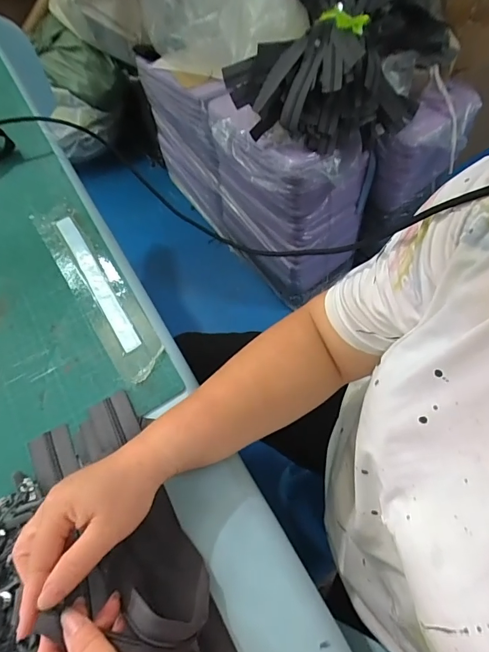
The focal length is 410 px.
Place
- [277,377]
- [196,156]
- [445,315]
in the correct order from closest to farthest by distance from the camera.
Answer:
[445,315]
[277,377]
[196,156]

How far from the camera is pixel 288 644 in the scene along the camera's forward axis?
33.6cm

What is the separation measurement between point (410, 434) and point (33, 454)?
0.347 meters

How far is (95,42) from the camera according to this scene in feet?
3.977

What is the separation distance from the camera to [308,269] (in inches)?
44.63

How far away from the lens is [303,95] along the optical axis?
2.623 ft

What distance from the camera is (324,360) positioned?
0.398 meters

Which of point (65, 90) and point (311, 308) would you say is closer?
point (311, 308)

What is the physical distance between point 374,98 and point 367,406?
0.763 m

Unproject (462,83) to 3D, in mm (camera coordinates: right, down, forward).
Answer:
(548, -611, 962)

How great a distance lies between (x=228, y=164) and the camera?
1049mm

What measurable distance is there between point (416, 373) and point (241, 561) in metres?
0.221

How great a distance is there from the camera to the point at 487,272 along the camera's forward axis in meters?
0.236

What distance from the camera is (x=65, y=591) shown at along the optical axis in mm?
298

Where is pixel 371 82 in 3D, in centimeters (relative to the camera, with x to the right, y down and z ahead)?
(26.0, -49.7, 78.7)

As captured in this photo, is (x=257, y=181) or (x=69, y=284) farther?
(x=257, y=181)

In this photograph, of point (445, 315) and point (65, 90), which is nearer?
point (445, 315)

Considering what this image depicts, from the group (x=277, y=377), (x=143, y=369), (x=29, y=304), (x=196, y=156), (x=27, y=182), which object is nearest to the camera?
(x=277, y=377)

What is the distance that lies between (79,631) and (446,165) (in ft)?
3.688

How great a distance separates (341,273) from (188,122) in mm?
626

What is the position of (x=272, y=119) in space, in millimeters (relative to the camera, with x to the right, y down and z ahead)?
(62, -455, 863)

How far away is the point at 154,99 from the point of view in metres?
1.212

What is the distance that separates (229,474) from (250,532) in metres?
0.051
